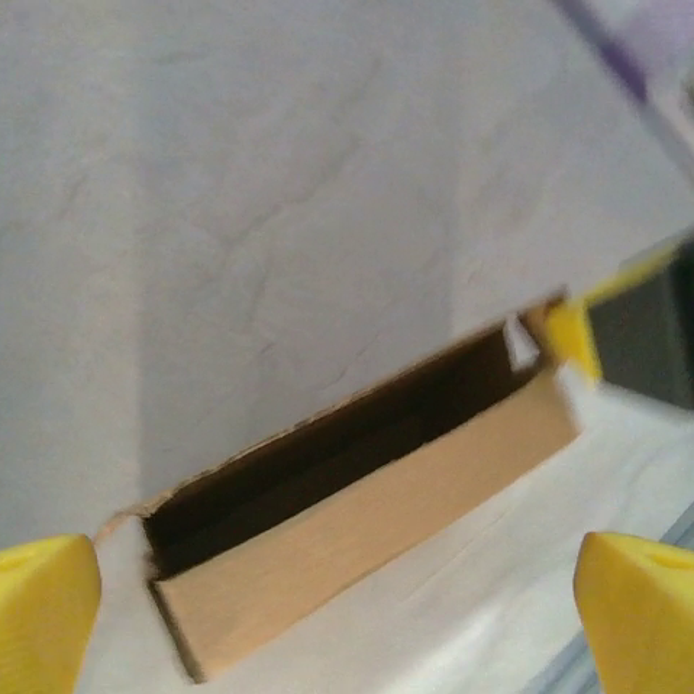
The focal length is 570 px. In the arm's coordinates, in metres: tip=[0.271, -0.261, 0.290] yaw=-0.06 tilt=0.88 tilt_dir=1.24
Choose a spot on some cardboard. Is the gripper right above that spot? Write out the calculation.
Cardboard: pixel (264, 536)
Spot straight below the gripper: (232, 574)
Gap right in the image ≈ 0.010 m
Gap up in the image ≈ 0.013 m
Image right, in the arm's axes = (cos(yaw), sin(yaw)) = (cos(-0.06), sin(-0.06)) = (0.998, -0.060)
Image up, in the arm's axes = (-sin(yaw), cos(yaw)) = (0.060, 0.998)
Move = gap right * image right + gap up * image up = 0.010 * (0.998, -0.060) + 0.013 * (0.060, 0.998) = (0.011, 0.012) m
Goal = tip + move = (0.271, -0.261) + (0.011, 0.012) = (0.282, -0.249) m
Distance to move = sqrt(0.011^2 + 0.012^2) = 0.016 m
Lined up (within 0.02 m)? 0.016 < 0.02, so yes
